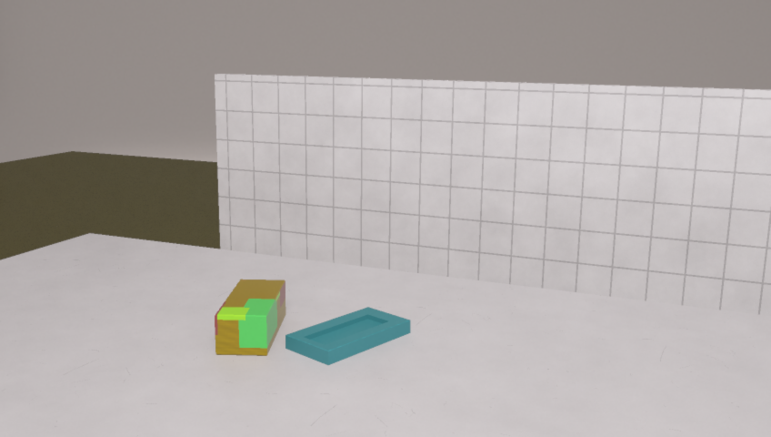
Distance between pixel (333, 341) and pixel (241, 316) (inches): 2.9
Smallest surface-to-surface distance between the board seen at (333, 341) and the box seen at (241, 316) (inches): 0.5
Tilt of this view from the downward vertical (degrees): 78
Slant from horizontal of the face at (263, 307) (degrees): 0
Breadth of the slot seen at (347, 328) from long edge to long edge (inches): 1.0
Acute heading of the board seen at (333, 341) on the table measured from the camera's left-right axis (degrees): 48
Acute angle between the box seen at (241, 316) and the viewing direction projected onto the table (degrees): 1
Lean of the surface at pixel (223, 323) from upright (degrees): 0
